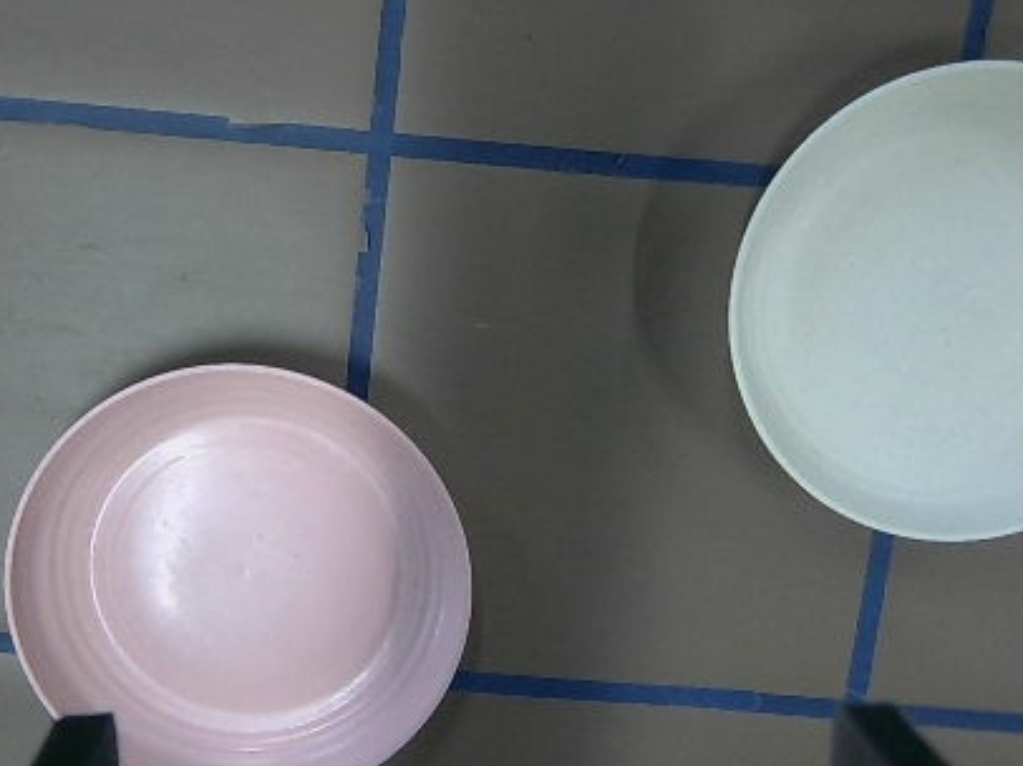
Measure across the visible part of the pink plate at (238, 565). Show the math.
Actual span: about 20.0 cm
Edges: (77, 423), (399, 746)
Span in pixels = sqrt((399 - 77)^2 + (746 - 423)^2) = 456 px
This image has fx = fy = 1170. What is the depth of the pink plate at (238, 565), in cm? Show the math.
Depth = focal length * actual span / span in pixels = 1170 * 20.0 / 456 = 51.3 cm
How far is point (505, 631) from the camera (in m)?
0.532
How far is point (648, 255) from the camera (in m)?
0.502
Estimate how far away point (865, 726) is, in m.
0.138
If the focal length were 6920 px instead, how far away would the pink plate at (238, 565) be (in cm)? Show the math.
Depth = focal length * actual span / span in pixels = 6920 * 20.0 / 456 = 303.5 cm
